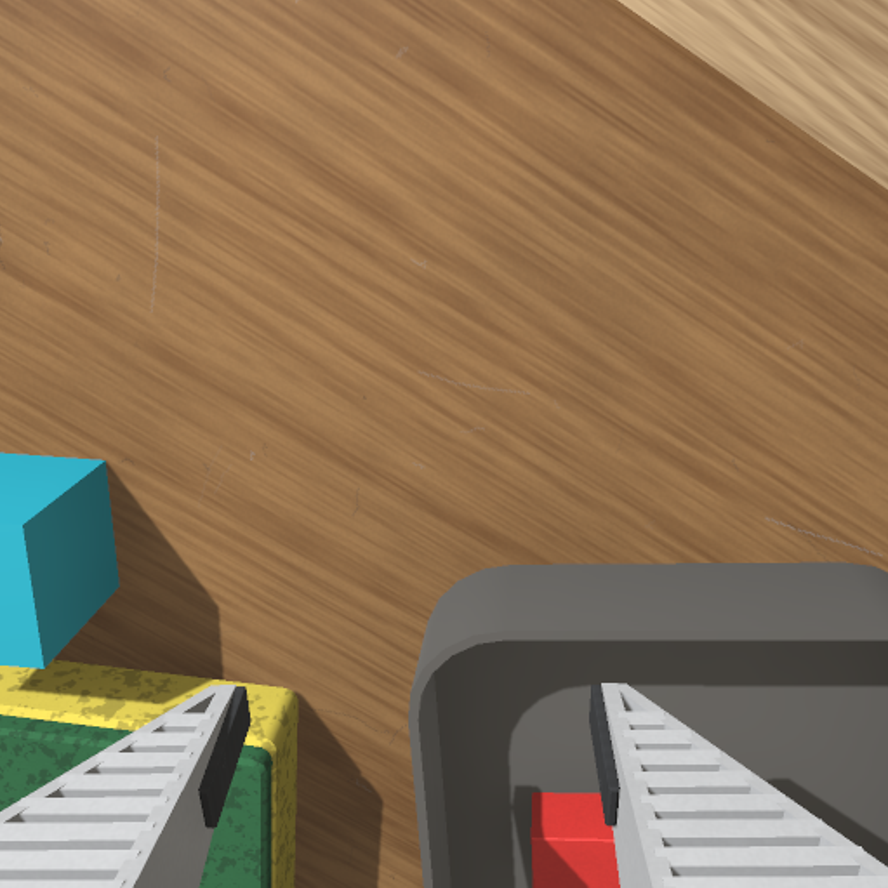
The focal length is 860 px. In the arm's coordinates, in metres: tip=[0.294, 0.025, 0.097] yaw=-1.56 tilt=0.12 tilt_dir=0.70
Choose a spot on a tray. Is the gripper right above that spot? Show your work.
Tray: pixel (756, 701)
Where the gripper would land: (457, 530)
Offset right in the picture ≈ 0.070 m
Offset up in the picture ≈ -0.041 m
Picture right, in the arm's axes = (cos(yaw), sin(yaw)) = (cos(-1.56), sin(-1.56)) = (0.011, -1.000)
Picture up, in the arm's axes = (-sin(yaw), cos(yaw)) = (1.000, 0.011)
Move = offset right · picture right + offset up · picture up = 0.070 · (0.011, -1.000) + (-0.041) · (1.000, 0.011) = (-0.040, -0.070) m
Goal = tip + move = (0.294, 0.025) + (-0.040, -0.070) = (0.254, -0.045) m
Length of the move = √((-0.040)² + (-0.070)²) = 0.081 m
Lined up (within 0.02 m)? 0.081 ≥ 0.02, so no
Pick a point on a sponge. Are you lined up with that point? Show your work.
Sponge: pixel (33, 732)
Where the gripper would land: (457, 530)
Offset right in the picture ≈ -0.091 m
Offset up in the picture ≈ -0.040 m
Picture right, in the arm's axes = (cos(yaw), sin(yaw)) = (cos(-1.56), sin(-1.56)) = (0.011, -1.000)
Picture up, in the arm's axes = (-sin(yaw), cos(yaw)) = (1.000, 0.011)
Move = offset right · picture right + offset up · picture up = -0.091 · (0.011, -1.000) + (-0.040) · (1.000, 0.011) = (-0.041, 0.091) m
Goal = tip + move = (0.294, 0.025) + (-0.041, 0.091) = (0.253, 0.116) m
Length of the move = √((-0.041)² + 0.091²) = 0.100 m
Lined up (within 0.02 m)? 0.100 ≥ 0.02, so no
